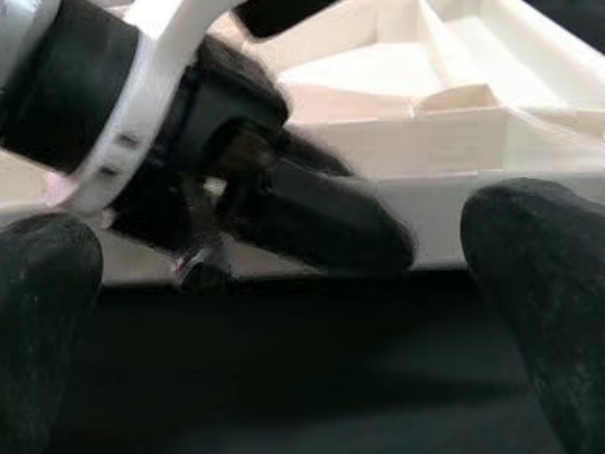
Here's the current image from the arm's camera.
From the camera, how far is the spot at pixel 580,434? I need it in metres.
0.077

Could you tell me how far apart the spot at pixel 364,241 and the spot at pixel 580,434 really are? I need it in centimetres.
10.5

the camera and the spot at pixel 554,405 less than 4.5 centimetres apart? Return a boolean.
false

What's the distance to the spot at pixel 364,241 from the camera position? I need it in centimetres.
17.9

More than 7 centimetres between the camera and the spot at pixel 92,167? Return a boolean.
true

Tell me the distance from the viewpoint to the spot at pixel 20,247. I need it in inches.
3.0

